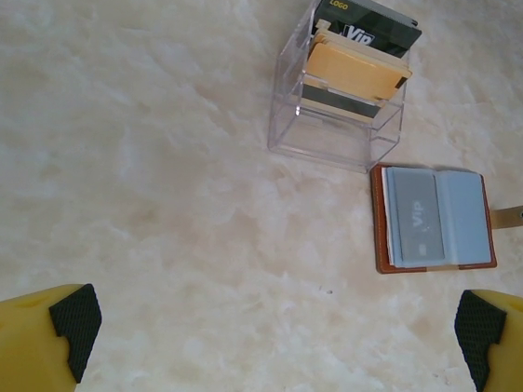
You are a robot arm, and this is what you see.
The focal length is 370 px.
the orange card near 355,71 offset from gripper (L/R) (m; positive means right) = 0.06
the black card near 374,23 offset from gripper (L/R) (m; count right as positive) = 0.08
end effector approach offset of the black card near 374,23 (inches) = 10
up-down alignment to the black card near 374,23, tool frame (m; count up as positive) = 0.05
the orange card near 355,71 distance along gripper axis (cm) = 24
